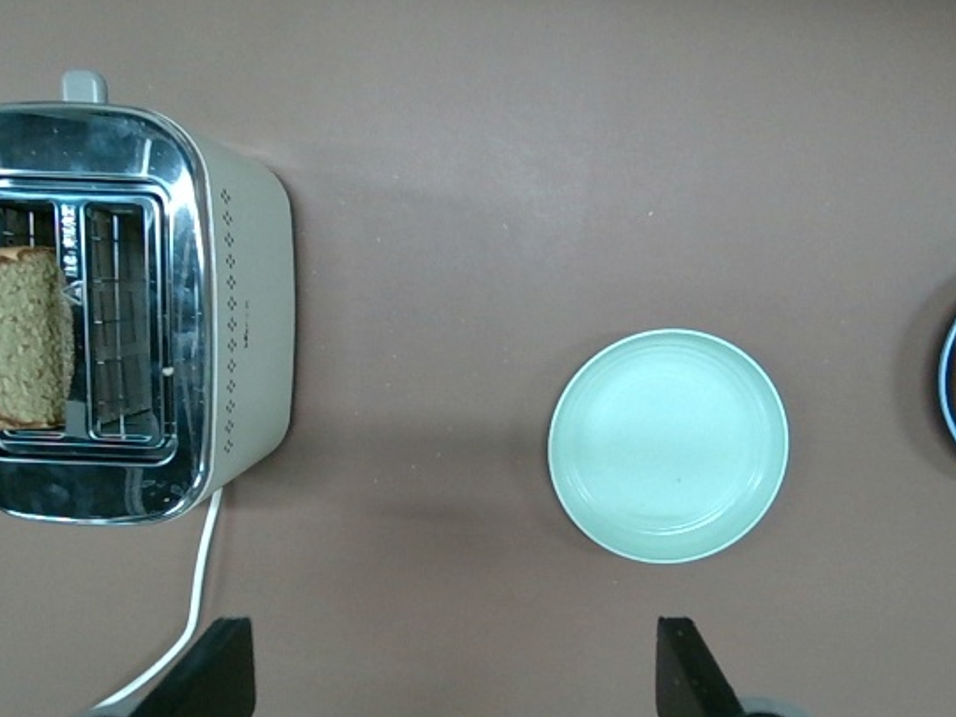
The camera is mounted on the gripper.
Viewed in portrait after an anticlockwise quarter-turn, does the plate @ column 668, row 431 lie toward the top or bottom?

top

Do you agree or disagree: the gripper isn't to the left of the toaster in the wrist camera image.

agree

Viewing the camera frame through a mirror by mistake, on which side of the gripper would the toaster seem to be, right or left?

right

Which half of the photo should I crop off to keep the plate @ column 668, row 431, left or right?

left

